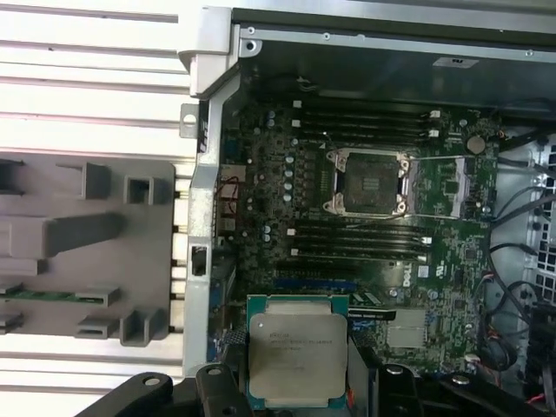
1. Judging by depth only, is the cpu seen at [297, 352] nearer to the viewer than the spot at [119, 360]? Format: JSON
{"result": true}
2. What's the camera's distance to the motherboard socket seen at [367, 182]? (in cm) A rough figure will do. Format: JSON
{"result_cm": 38}
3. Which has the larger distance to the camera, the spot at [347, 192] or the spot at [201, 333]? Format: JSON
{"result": "spot at [347, 192]"}
